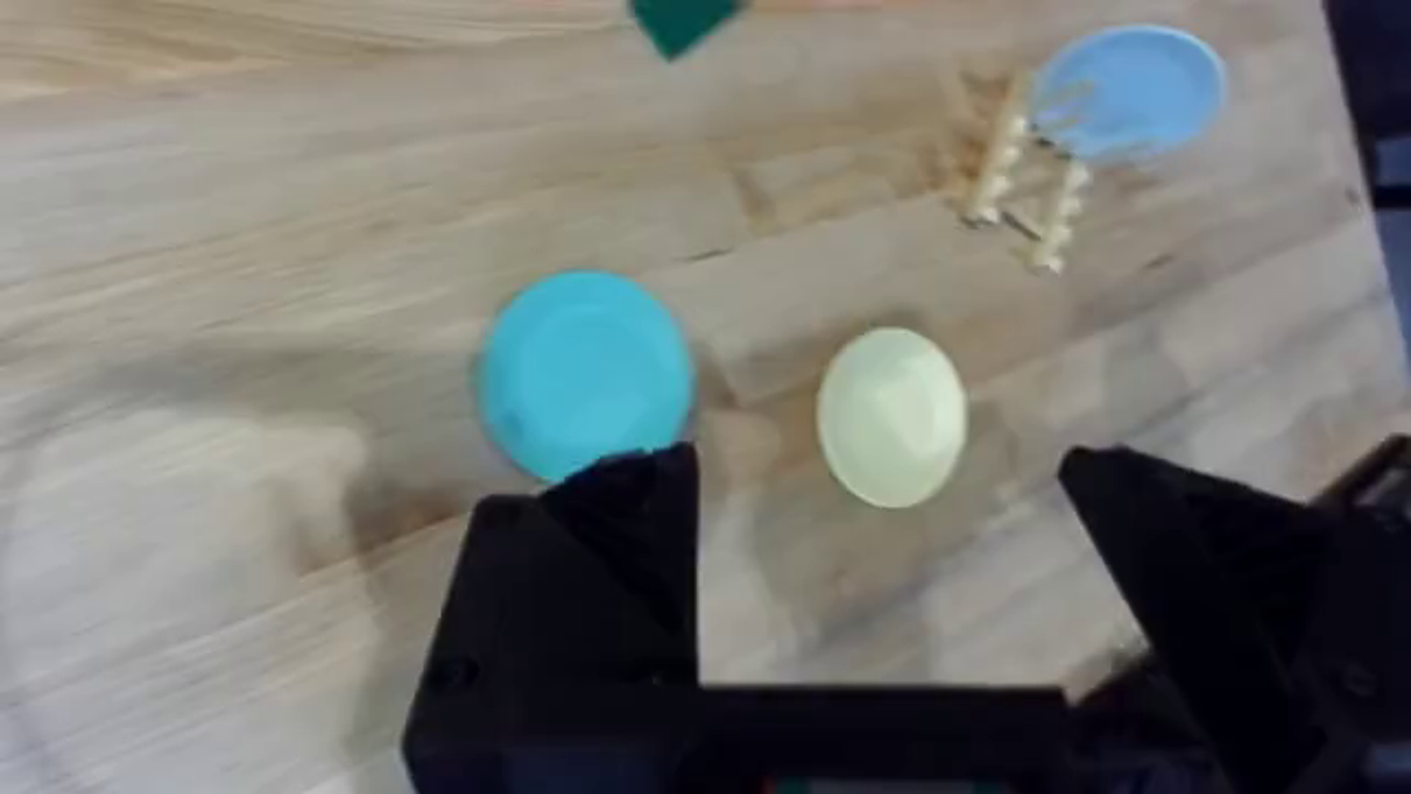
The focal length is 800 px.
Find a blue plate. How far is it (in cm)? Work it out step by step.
Pixel: (585, 373)
Opposite edges: (479, 403), (683, 337)
Size in the image = sqrt((683 - 479)^2 + (403 - 337)^2) = 214 px
Actual size ≈ 11.6 cm
Distance from the camera = focal length * actual size / size in the image = 800 * 11.6 / 214 = 43.4 cm
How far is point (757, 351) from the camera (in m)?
0.48
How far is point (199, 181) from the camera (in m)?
0.36
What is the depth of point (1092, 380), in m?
0.60
